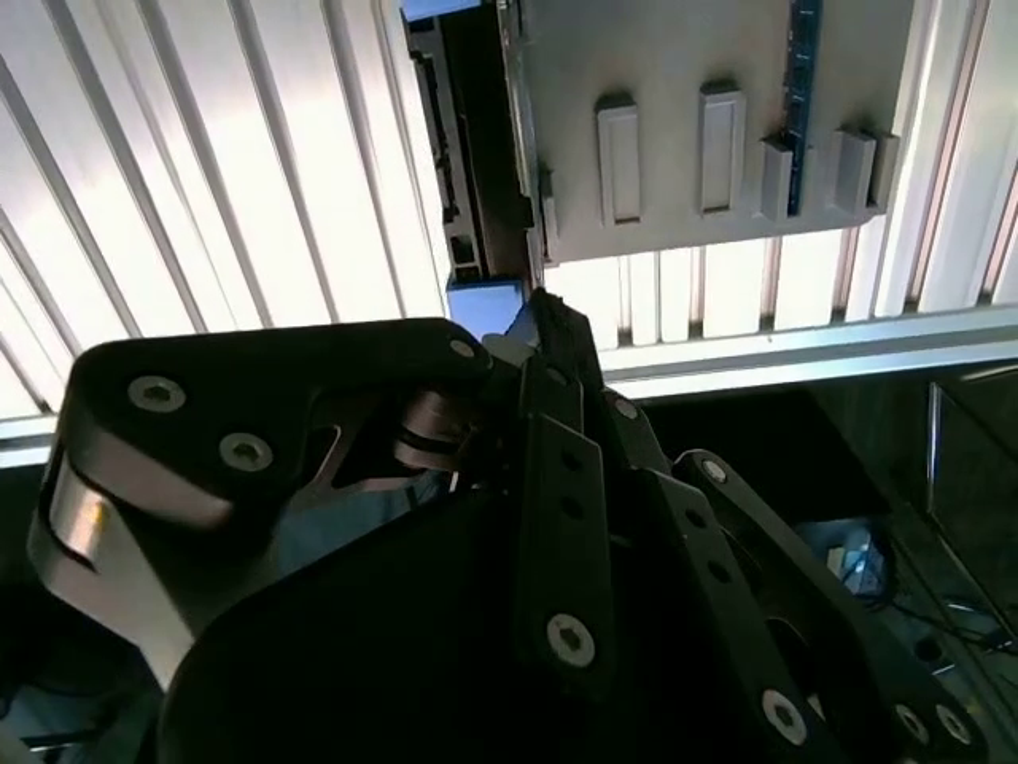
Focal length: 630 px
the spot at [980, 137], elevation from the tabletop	0.0 cm
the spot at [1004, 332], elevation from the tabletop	0.0 cm
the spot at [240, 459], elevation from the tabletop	25.8 cm
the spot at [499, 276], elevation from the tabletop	15.3 cm
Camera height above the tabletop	31.3 cm
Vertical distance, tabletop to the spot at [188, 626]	27.3 cm
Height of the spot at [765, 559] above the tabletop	24.2 cm
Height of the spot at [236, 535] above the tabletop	26.3 cm
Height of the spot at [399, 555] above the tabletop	26.3 cm
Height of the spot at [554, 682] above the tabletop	27.9 cm
